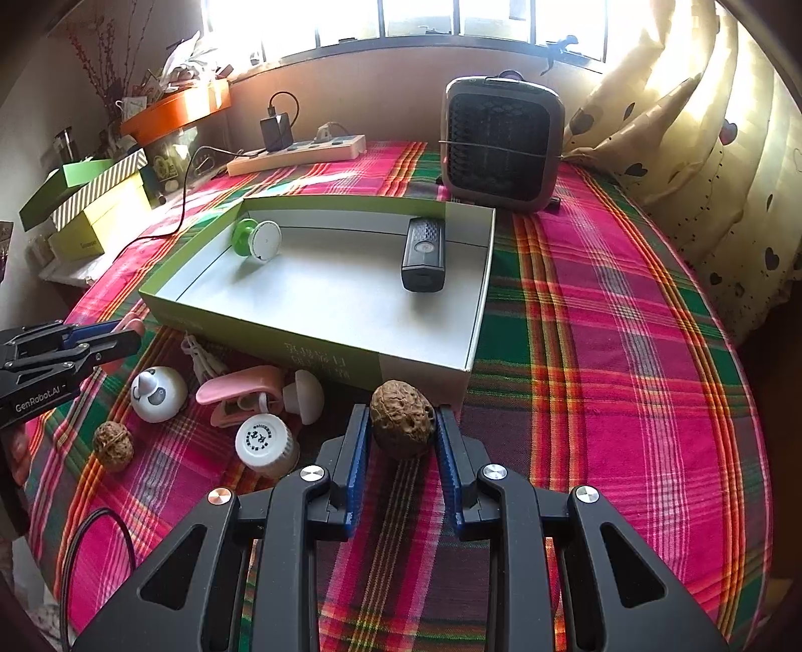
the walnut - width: 22 millimeters
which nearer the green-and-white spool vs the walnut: the walnut
